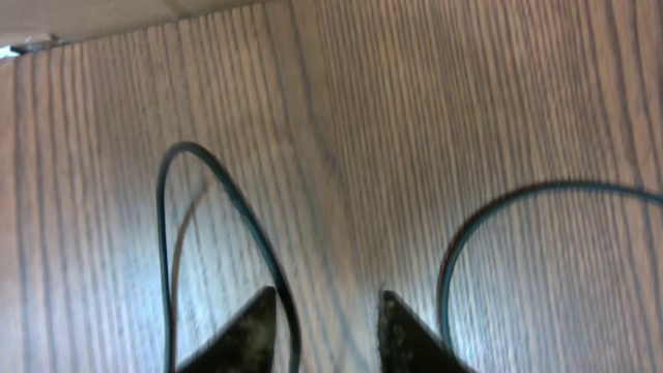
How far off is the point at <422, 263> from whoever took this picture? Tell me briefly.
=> From where the picture was taken, the point at <422, 263> is about 6.4 inches away.
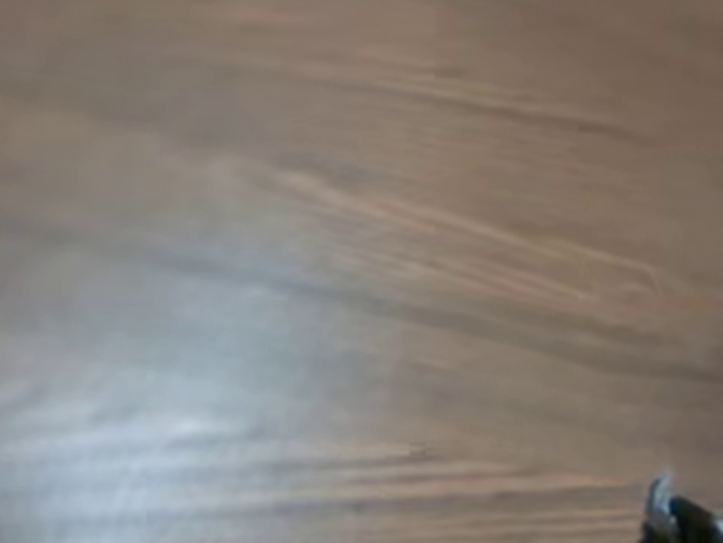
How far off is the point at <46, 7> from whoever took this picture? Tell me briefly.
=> From where the picture was taken, the point at <46, 7> is about 17.0 inches away.
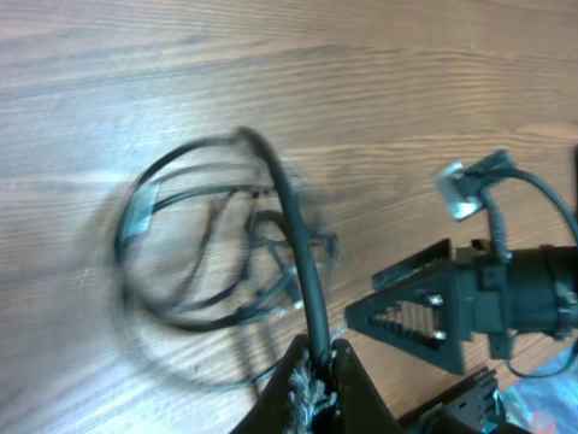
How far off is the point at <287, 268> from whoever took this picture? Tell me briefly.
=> From where the picture was taken, the point at <287, 268> is about 17.2 inches away.
